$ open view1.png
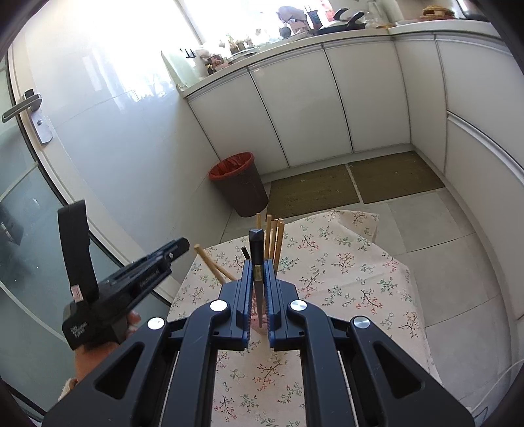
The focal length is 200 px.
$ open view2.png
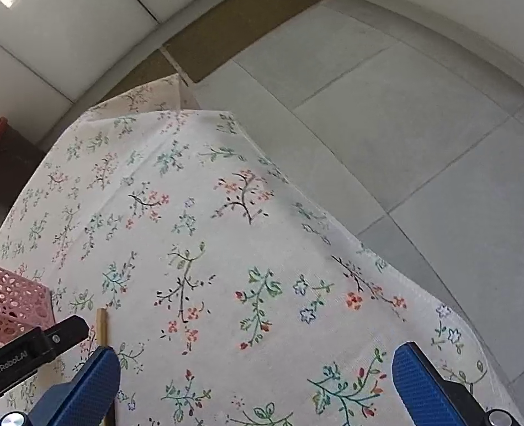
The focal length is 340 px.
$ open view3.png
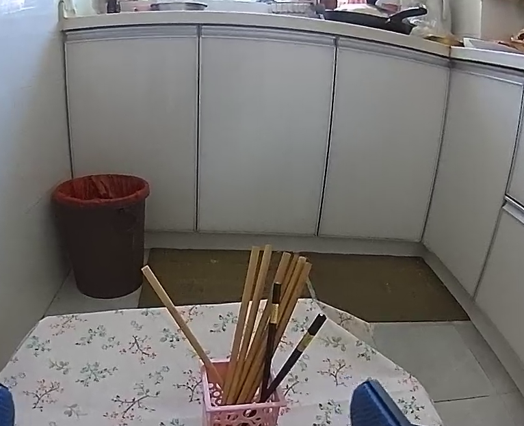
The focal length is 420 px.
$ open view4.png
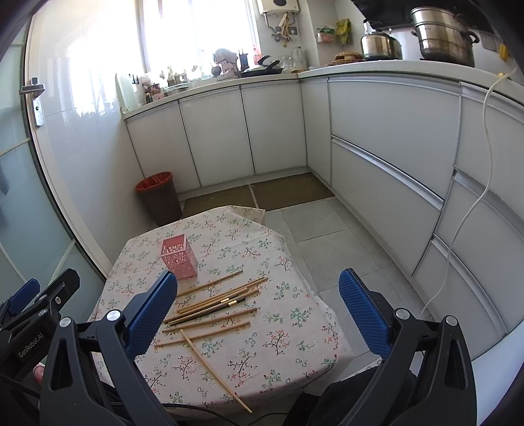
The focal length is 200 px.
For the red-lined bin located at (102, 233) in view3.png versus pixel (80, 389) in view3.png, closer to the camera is pixel (80, 389) in view3.png.
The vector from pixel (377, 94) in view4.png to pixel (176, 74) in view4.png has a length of 167.9 cm.
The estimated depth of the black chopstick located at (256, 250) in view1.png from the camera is 11.0 cm.
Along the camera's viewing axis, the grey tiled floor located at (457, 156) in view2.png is 46.7 cm out.
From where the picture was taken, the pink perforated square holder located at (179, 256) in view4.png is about 48.2 cm away.
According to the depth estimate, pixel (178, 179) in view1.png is 87.4 cm from the camera.
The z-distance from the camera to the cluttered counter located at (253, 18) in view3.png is 112.6 cm.
